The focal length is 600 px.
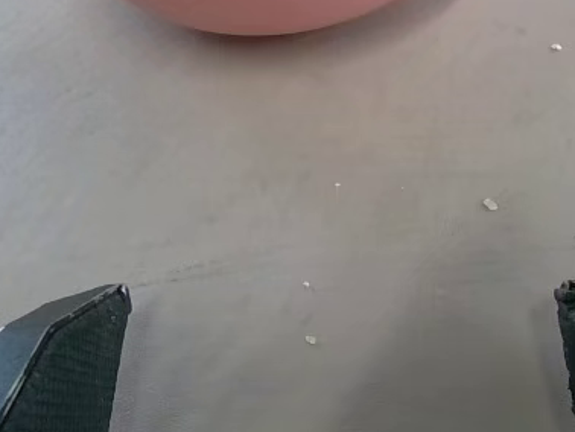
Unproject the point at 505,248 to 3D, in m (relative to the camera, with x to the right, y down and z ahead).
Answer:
(0.042, 0.006, 0.115)

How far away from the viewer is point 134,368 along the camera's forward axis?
0.105 meters

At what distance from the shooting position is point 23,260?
0.398 feet

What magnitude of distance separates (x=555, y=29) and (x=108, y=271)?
128 millimetres

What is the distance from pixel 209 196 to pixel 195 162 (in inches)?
0.46

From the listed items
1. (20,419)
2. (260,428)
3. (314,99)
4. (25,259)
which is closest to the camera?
(20,419)

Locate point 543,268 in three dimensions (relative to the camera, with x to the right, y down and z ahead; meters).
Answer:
(0.048, 0.010, 0.112)

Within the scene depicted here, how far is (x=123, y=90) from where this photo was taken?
15.7 centimetres

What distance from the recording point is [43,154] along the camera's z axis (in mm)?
143

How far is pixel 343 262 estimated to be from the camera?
0.115 metres

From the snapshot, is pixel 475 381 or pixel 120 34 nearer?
pixel 475 381

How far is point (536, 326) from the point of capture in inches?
4.14

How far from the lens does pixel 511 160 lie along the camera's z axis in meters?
0.131

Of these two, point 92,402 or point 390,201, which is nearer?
point 92,402

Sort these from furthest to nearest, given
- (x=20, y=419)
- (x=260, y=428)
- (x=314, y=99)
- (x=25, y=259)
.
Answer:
(x=314, y=99) > (x=25, y=259) > (x=260, y=428) > (x=20, y=419)

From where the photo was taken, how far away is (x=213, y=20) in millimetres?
146

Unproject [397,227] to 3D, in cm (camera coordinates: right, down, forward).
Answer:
(2.2, 0.2, 12.0)

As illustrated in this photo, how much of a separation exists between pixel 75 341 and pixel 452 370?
62 mm

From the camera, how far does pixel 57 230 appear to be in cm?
12.6

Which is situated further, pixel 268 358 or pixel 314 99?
pixel 314 99

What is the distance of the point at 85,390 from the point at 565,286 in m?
0.074

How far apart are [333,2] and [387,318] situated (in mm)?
75

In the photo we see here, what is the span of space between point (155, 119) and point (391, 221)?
64 mm
